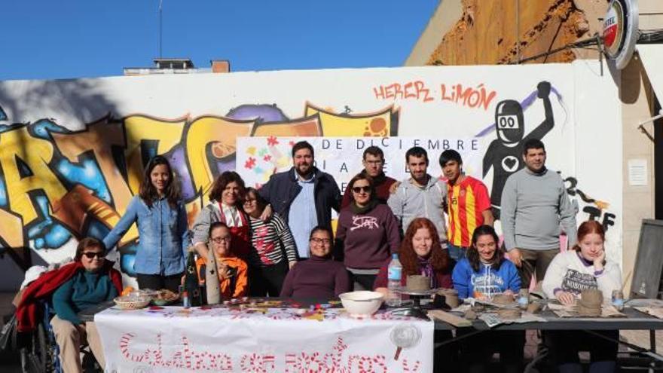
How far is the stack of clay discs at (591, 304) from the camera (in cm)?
366.8
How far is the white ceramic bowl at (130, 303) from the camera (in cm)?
391.0
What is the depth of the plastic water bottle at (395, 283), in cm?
402.7
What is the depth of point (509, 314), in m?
3.625
